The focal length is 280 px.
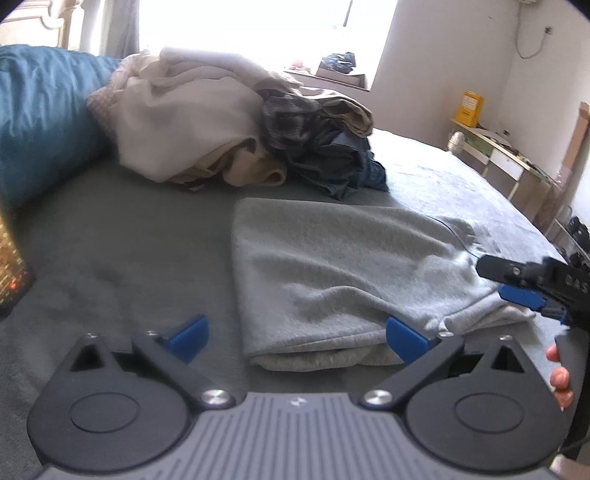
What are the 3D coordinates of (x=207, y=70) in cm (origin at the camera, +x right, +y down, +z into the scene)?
(-16.3, -33.4, 40.4)

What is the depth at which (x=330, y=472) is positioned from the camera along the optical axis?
0.039m

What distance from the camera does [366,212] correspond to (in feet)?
1.297

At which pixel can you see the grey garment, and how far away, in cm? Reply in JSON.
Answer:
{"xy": [343, 273], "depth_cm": 31.3}

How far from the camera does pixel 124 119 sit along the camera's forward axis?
35.7cm

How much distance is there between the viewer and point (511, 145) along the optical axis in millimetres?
1598

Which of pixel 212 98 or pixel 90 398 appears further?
pixel 212 98

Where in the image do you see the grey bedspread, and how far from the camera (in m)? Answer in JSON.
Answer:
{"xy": [111, 251], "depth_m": 0.275}

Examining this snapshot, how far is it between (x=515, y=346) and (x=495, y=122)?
8.576 feet

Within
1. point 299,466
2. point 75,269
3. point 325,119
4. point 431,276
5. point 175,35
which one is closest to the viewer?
point 299,466

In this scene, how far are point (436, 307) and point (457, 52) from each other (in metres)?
2.267

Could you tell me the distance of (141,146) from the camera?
369mm

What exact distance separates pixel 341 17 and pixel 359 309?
2.326 m

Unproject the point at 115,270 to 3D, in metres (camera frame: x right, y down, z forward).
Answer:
(-0.201, 0.019, 0.258)

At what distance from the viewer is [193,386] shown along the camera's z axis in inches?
2.55

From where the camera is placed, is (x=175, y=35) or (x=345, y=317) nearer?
(x=345, y=317)

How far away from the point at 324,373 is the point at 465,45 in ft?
8.130

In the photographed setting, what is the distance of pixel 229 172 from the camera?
40.9cm

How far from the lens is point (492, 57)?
4.648 feet
